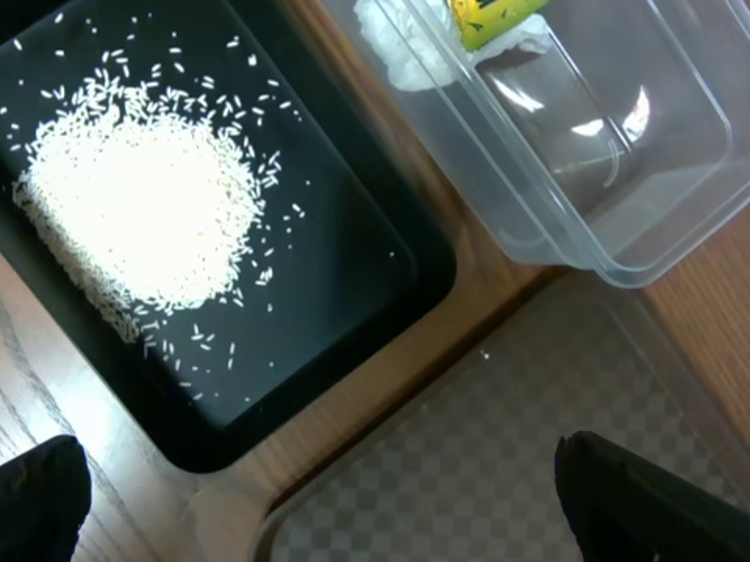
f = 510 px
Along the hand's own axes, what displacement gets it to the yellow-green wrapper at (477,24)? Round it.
right by 9 centimetres, up by 8 centimetres, forward by 24 centimetres
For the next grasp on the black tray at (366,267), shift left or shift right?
right
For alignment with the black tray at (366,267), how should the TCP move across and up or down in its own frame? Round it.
right by 3 centimetres, down by 6 centimetres
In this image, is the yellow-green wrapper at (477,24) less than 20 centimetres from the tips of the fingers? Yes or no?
no
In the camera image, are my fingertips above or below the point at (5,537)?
above
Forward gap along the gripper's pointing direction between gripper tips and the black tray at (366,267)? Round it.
roughly 21 centimetres
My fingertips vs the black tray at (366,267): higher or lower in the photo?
lower
